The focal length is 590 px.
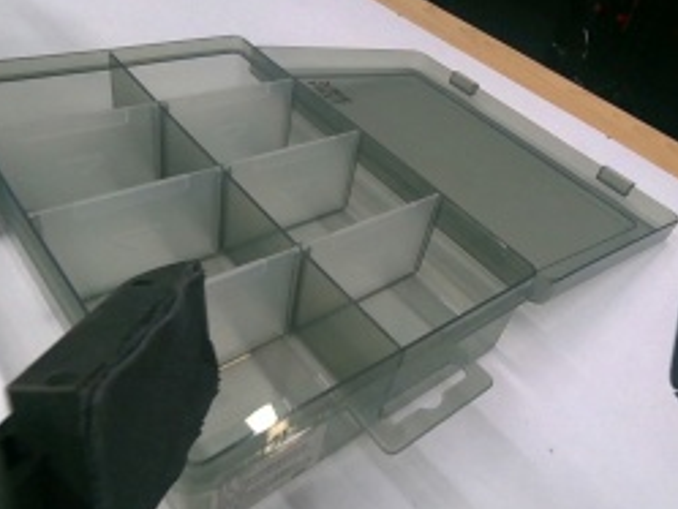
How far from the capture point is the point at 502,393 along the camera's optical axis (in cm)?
21.0

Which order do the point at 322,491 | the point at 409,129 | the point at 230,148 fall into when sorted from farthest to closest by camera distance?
the point at 409,129
the point at 230,148
the point at 322,491

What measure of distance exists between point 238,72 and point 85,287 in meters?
0.146

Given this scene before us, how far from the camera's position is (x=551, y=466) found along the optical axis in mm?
190

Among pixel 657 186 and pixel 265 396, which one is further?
pixel 657 186

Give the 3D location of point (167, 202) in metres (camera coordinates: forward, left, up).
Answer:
(0.208, 0.058, 0.018)

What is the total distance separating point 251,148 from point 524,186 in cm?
14.5

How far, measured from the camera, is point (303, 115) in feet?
0.903

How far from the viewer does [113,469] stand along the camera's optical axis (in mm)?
65

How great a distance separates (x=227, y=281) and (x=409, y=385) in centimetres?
6.0

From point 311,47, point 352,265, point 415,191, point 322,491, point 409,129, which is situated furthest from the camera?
point 311,47

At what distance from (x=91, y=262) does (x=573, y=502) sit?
0.175 metres

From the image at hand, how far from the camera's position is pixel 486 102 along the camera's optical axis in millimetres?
371

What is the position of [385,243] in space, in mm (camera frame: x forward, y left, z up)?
(217, -17, 4)

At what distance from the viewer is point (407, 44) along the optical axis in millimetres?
434

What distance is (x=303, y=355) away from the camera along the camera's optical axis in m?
0.207

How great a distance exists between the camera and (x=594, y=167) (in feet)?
1.090

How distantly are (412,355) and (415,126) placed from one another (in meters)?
0.202

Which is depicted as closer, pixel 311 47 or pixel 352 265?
pixel 352 265

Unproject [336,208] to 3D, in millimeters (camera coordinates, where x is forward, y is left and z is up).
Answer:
(268, 1, 21)

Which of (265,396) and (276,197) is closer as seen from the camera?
(265,396)

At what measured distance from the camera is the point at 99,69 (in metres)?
0.265

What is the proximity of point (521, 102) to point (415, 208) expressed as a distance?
8.57 inches
